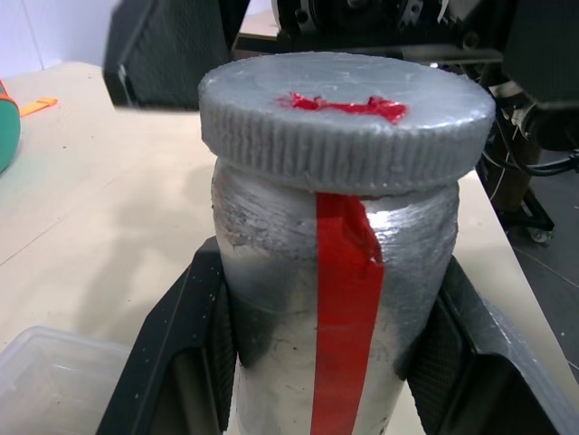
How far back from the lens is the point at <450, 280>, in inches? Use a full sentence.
The point at <450, 280> lies at roughly 3 inches from the camera.

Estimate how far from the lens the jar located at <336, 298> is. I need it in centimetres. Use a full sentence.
The z-distance from the camera to the jar located at <336, 298> is 6 centimetres.

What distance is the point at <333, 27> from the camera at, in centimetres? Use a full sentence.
From the viewpoint of this photo, the point at <333, 27> is 11 centimetres away.

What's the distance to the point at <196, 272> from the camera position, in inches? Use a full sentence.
The z-distance from the camera to the point at <196, 272> is 3 inches.

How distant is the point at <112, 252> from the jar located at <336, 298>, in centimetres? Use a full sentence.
The Euclidean distance from the jar located at <336, 298> to the point at <112, 252> measures 28 centimetres.

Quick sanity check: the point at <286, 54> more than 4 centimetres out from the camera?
Yes.

